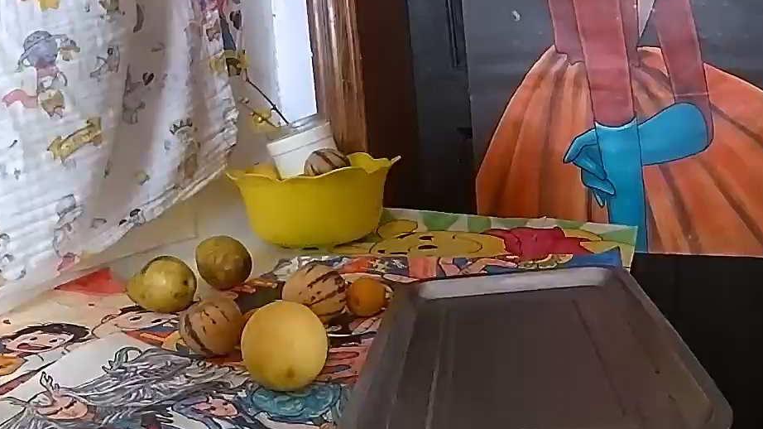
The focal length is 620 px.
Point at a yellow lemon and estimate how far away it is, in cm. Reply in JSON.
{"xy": [284, 344], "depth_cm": 37.1}
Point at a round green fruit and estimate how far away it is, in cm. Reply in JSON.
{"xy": [223, 260], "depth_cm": 60.7}
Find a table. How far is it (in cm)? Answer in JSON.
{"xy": [50, 392], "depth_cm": 39.6}
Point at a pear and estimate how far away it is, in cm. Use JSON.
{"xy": [161, 284], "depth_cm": 54.3}
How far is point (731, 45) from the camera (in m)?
0.756
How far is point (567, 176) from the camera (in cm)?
95.3
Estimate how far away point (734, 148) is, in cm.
80.3
